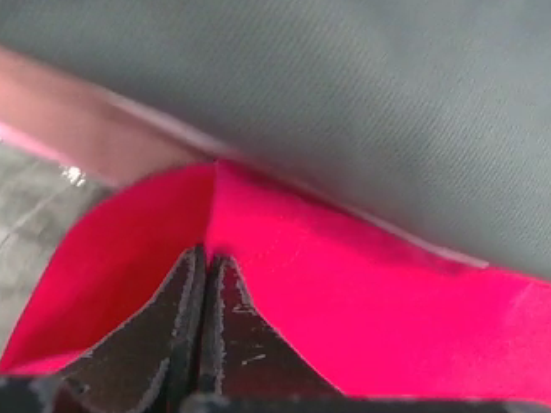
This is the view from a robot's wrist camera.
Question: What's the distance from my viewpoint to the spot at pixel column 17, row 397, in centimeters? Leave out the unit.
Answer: 3.3

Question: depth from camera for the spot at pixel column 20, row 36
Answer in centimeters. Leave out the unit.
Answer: 12.0

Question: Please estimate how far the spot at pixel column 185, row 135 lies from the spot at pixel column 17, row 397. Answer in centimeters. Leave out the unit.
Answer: 14.0

